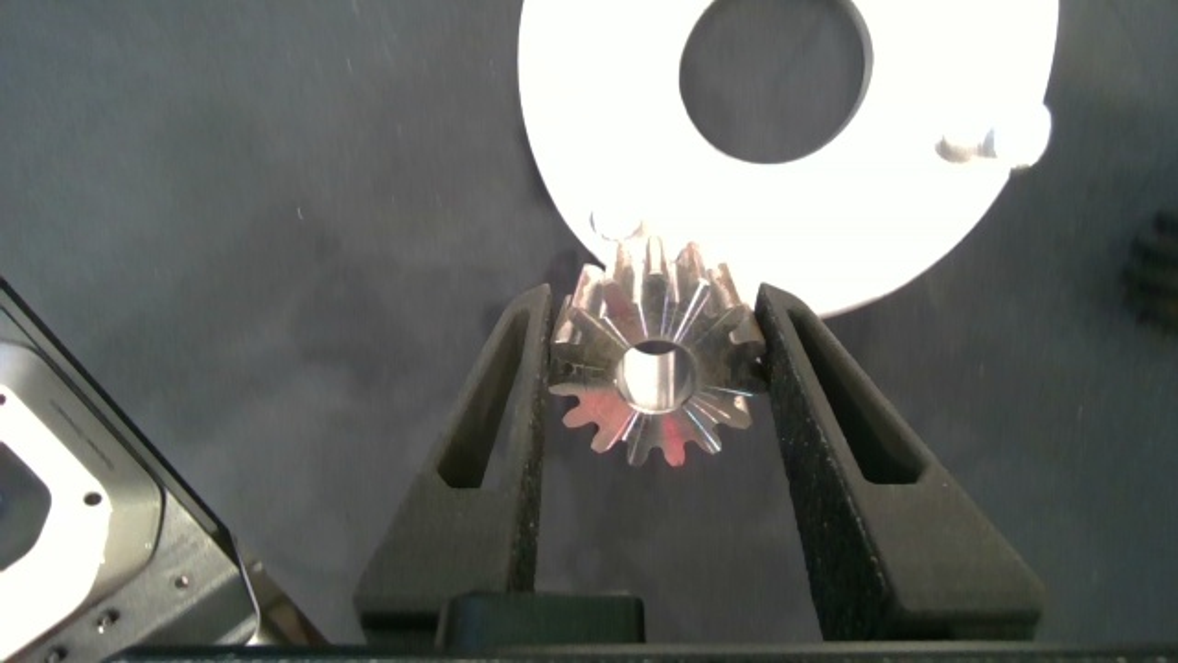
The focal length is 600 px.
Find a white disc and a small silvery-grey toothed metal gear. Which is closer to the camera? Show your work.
White disc: pixel (829, 223), depth ≈ 16.7 cm
Small silvery-grey toothed metal gear: pixel (656, 337), depth ≈ 10.9 cm
Comparison: 10.9 < 16.7
Closer: small silvery-grey toothed metal gear
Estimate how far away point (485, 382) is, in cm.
9.5
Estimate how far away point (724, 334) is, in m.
0.108
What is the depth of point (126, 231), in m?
0.199
